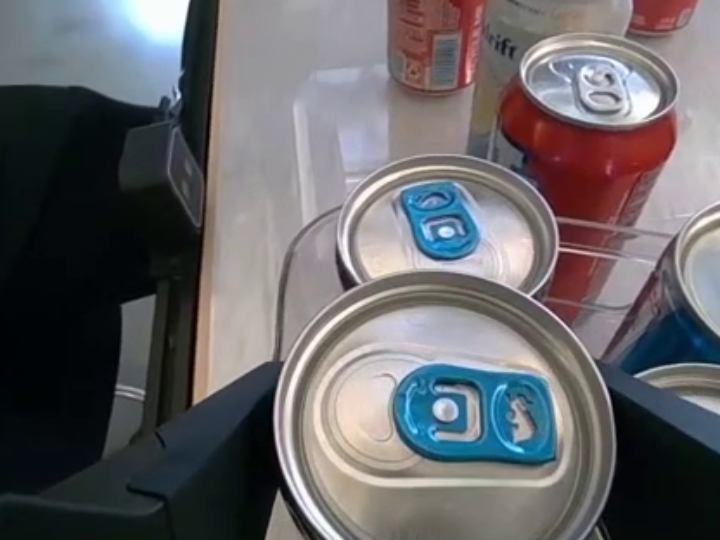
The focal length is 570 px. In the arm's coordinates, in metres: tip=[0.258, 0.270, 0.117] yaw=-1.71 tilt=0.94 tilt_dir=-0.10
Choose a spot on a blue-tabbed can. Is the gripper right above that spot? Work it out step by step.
Blue-tabbed can: pixel (443, 414)
Where the gripper would land: (437, 381)
Offset right in the image ≈ 0.000 m
Offset up in the image ≈ -0.014 m
Image right, in the arm's axes = (cos(yaw), sin(yaw)) = (cos(-1.71), sin(-1.71)) = (-0.139, -0.990)
Image up, in the arm's axes = (-sin(yaw), cos(yaw)) = (0.990, -0.139)
Move = offset right · image right + offset up · image up = 0.000 · (-0.139, -0.990) + (-0.014) · (0.990, -0.139) = (-0.014, 0.002) m
Target = tip + move = (0.258, 0.270) + (-0.014, 0.002) = (0.244, 0.272) m
Distance to move = √((-0.014)² + 0.002²) = 0.014 m
Lined up (within 0.02 m)? 0.014 < 0.02, so yes
